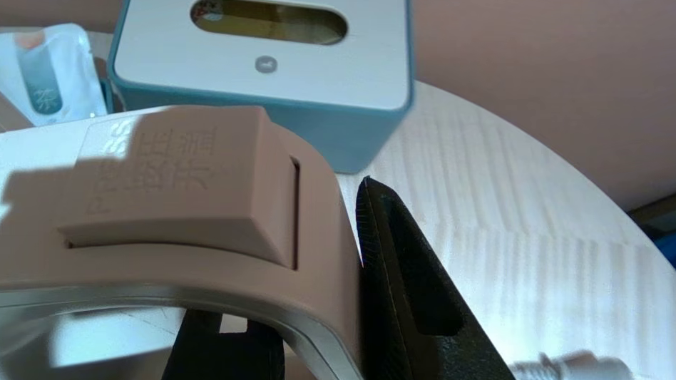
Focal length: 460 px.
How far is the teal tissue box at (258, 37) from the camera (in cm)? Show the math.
Real size ≈ 16.9 cm
Edge pixels: (124, 0), (412, 81)
Size in the image = √((412 − 124)² + (81 − 0)²) = 299 px
Depth = focal length × real size ÷ size in the image = 460 × 16.9 ÷ 299 = 26.0 cm
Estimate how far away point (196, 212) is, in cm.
6.9
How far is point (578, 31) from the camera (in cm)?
33.8
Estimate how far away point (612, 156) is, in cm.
51.6
